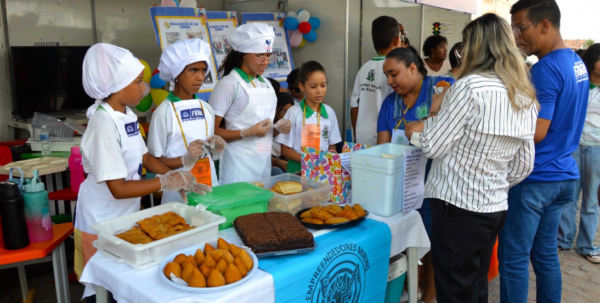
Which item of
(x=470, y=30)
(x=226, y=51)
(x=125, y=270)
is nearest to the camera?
(x=125, y=270)

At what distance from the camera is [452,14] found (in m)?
7.28

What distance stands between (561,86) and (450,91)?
0.60 m

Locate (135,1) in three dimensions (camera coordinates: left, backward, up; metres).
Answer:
(2.32, -5.89, 2.12)

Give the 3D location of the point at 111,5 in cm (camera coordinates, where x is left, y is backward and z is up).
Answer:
(254, -563, 197)

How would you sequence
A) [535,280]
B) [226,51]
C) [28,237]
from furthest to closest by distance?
[226,51] > [535,280] > [28,237]

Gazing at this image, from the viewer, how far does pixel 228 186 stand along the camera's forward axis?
213 cm

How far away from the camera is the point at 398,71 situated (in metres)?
2.52

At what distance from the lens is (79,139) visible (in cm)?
398

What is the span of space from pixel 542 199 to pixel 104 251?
2.05 meters

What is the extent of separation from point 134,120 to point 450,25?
6.64 m

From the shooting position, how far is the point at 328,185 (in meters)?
2.21

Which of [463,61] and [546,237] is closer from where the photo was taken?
[463,61]

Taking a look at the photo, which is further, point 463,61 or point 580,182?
point 580,182

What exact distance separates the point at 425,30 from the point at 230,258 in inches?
257

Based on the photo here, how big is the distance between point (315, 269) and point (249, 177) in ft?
4.10

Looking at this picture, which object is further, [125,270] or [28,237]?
[28,237]

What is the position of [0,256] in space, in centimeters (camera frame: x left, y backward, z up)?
(147, -205, -52)

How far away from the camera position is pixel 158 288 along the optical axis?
1.38 m

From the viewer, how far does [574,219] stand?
13.3 ft

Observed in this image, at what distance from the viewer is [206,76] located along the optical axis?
5488 mm

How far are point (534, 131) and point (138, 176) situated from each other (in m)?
1.86

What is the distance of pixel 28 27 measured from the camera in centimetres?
493
